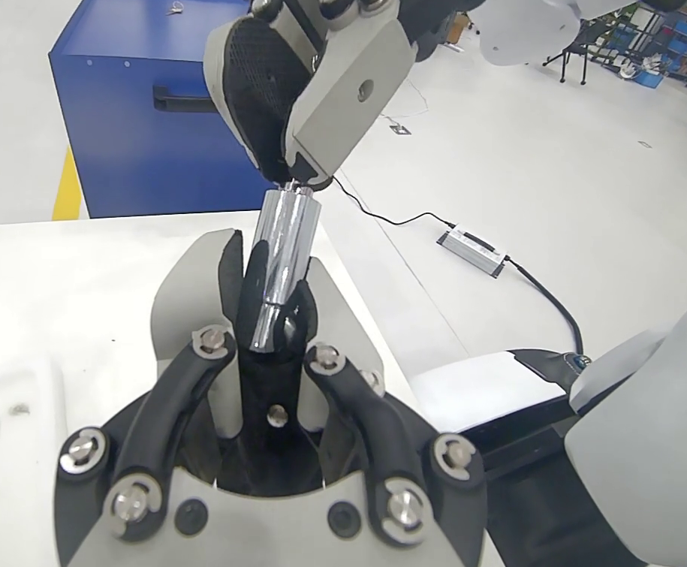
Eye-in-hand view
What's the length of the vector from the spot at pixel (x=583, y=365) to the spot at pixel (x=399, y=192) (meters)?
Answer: 1.32 m.
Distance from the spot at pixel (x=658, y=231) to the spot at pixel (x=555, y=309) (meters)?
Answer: 1.44 m.
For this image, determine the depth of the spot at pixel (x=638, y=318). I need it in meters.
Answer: 1.87 m.
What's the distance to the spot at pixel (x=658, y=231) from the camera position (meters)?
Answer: 2.55 m.
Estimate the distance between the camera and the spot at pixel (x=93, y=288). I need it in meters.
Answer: 0.42 m.
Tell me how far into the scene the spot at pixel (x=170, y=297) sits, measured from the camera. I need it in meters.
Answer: 0.09 m.
